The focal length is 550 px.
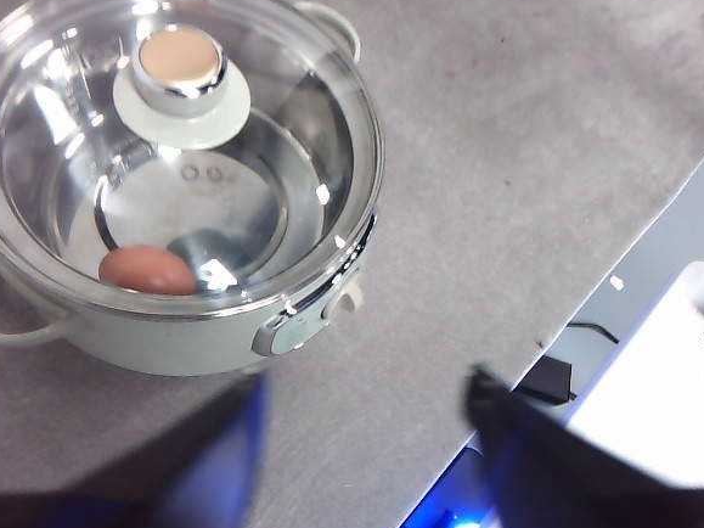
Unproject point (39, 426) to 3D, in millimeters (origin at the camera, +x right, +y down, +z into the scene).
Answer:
(-211, 110, 379)

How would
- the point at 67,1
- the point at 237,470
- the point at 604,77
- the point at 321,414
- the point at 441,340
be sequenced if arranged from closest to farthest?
the point at 237,470 → the point at 67,1 → the point at 321,414 → the point at 441,340 → the point at 604,77

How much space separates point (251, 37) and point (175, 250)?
0.150 m

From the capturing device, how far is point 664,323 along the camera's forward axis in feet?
1.650

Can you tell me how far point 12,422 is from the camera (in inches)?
14.82

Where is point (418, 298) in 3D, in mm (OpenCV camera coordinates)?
(58, 30, 475)

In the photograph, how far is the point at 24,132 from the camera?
1.075 ft

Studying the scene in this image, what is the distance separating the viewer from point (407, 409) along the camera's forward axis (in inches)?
17.05

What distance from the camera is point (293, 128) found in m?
0.435

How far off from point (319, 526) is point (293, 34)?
13.29 inches

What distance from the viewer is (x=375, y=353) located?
1.467 feet

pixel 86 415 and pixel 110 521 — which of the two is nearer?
pixel 110 521

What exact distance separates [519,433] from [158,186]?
0.335 meters

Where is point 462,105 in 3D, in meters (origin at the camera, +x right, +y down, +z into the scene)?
(0.115, -0.165, 0.574)

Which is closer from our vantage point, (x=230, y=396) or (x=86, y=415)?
(x=230, y=396)

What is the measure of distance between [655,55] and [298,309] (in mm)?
596

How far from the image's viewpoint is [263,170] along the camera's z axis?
1.417ft

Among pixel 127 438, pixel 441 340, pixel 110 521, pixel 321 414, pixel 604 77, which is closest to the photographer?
pixel 110 521

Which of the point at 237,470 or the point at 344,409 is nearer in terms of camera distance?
the point at 237,470

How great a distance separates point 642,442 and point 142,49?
0.460 m

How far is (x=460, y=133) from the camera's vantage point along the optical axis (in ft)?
1.832

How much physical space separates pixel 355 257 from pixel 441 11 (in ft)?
1.334

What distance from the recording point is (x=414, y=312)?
18.47 inches
